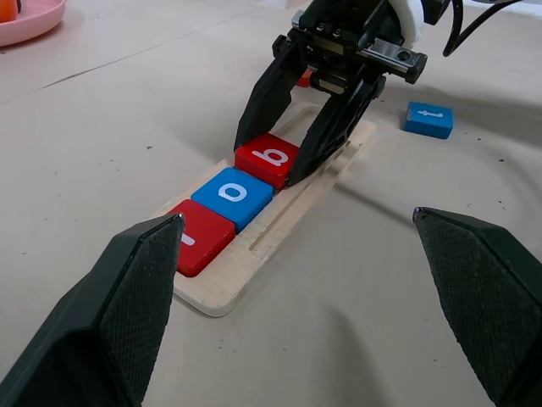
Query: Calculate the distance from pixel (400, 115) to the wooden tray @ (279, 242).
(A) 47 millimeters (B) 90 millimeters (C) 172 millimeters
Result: C
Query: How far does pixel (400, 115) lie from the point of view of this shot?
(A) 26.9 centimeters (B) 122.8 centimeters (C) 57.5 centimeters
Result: A
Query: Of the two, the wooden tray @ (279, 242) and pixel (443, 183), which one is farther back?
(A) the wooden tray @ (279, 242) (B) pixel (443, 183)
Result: B
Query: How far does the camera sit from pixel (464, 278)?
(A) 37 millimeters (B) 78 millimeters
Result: B
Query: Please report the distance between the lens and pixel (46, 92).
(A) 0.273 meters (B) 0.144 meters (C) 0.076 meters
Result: A
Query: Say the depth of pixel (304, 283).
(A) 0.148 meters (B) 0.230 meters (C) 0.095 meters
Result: A
